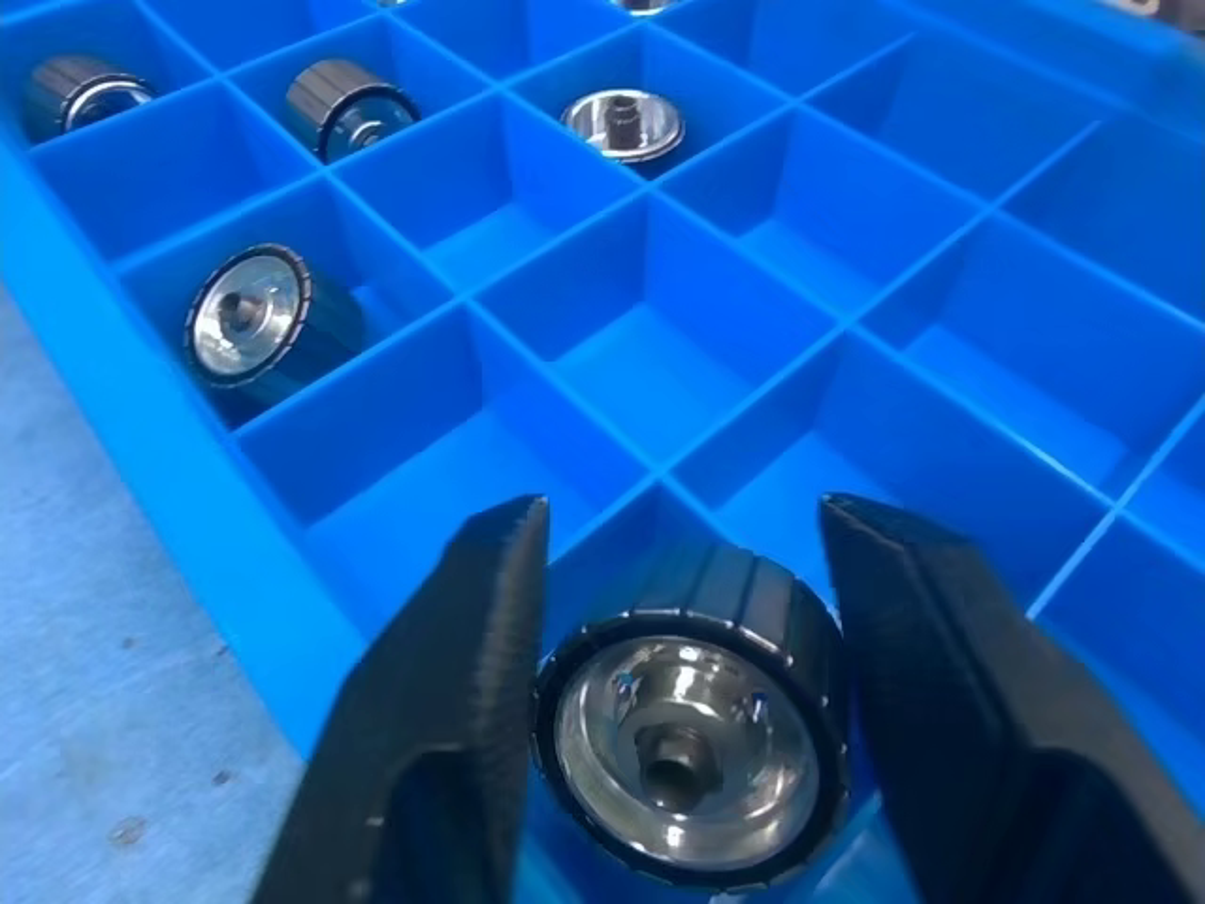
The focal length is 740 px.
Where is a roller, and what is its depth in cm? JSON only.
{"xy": [690, 712], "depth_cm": 8.2}
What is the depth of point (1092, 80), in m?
0.180
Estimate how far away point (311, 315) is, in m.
0.161
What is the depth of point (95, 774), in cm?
14.0
